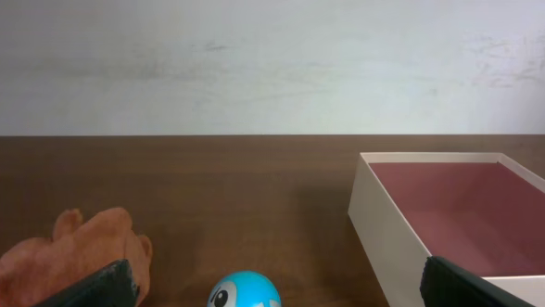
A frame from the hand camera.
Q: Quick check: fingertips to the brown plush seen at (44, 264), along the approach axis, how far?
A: About 9.6 cm
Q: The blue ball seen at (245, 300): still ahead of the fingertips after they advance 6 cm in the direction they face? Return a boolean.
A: True
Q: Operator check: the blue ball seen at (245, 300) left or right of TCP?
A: Left
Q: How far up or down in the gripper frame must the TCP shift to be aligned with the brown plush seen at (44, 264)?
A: Down by 9.1 cm
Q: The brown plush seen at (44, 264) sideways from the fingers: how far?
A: Left by 17.6 cm
